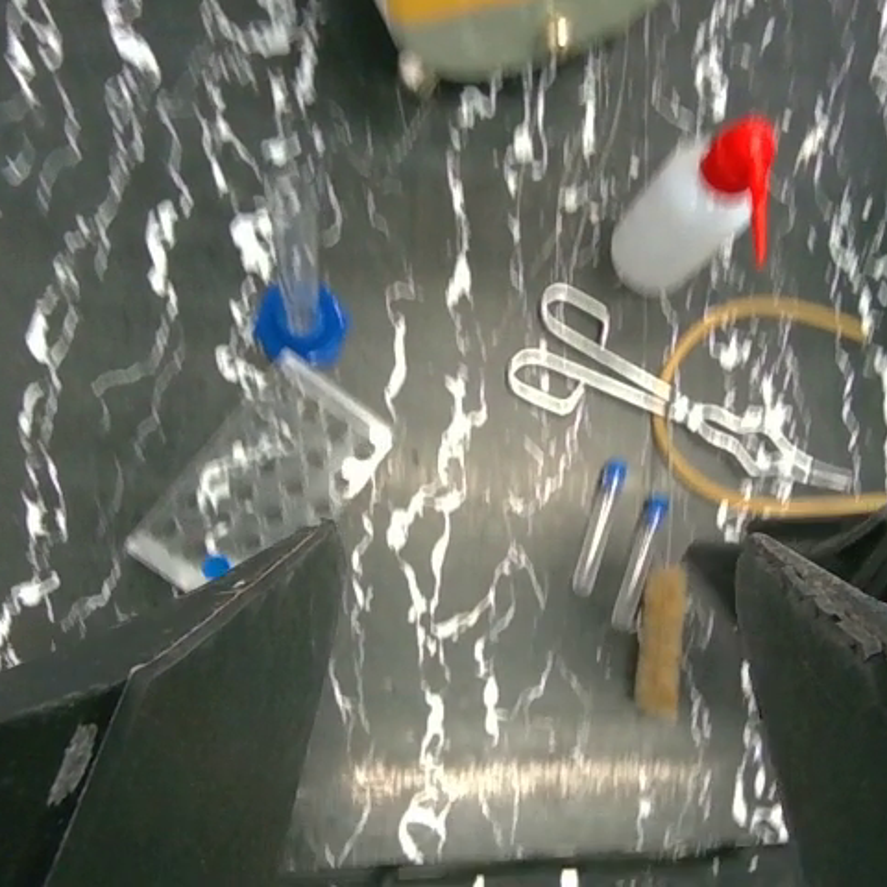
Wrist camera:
If I flick the blue-capped test tube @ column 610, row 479 sideways toward whichever left-or-right border of the image is farthest, does it go right or left?
A. right
B. left
Answer:
B
Coming at the blue-capped test tube from the side opposite the gripper: is that from the left or right in the image?
A. right
B. left
Answer:
A
